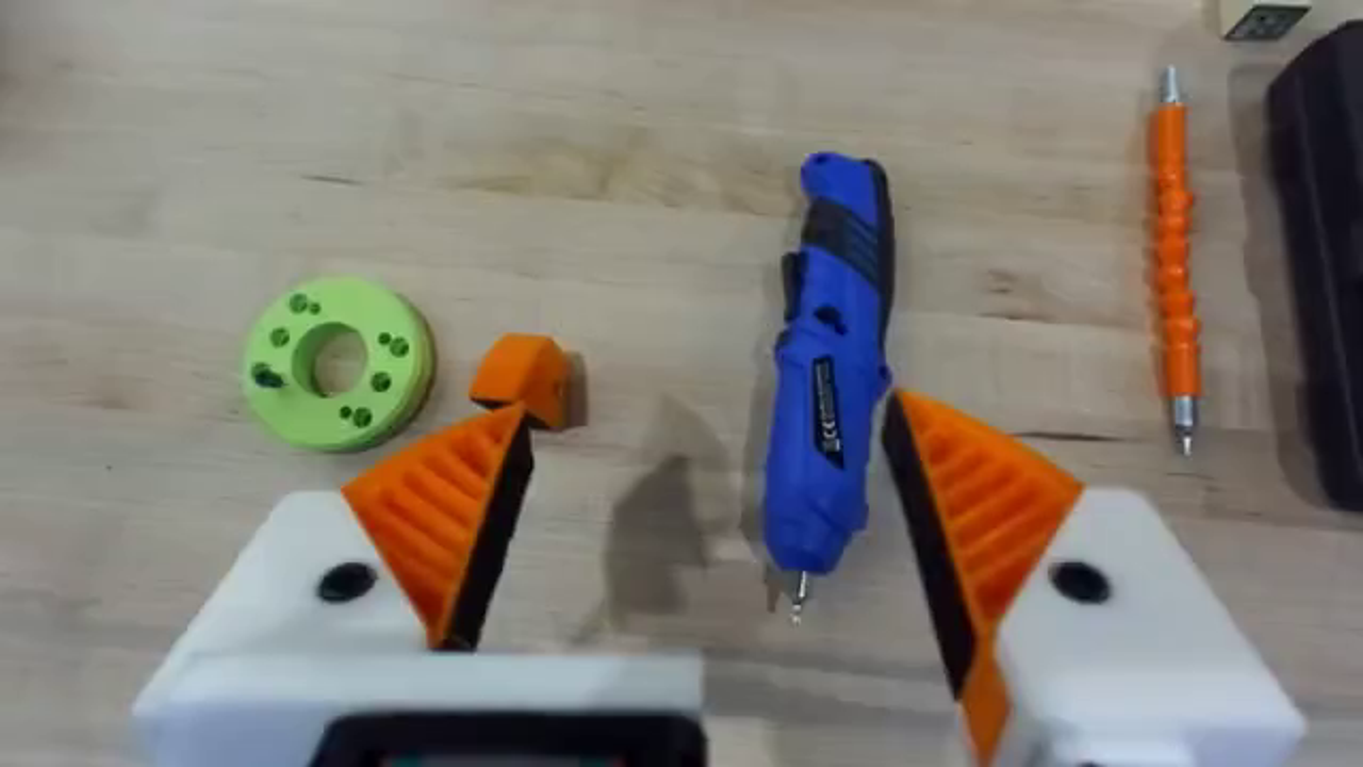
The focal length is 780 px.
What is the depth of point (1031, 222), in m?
0.416
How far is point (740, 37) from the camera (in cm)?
44.3
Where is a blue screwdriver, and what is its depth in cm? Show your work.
Location: (840, 267)
Endpoints: (815, 573), (848, 159)
Span in the image = √((848 - 815)² + (573 - 159)²) = 415 px
True span ≈ 20.0 cm
Depth = focal length · true span / span in the image = 780 · 20.0 / 415 = 37.6 cm
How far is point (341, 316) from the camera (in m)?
0.390
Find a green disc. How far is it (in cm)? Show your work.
Location: (352, 418)
Endpoints: (243, 364), (433, 364)
Span in the image = 433 - 243 = 190 px
True span ≈ 9.2 cm
Depth = focal length · true span / span in the image = 780 · 9.2 / 190 = 37.8 cm
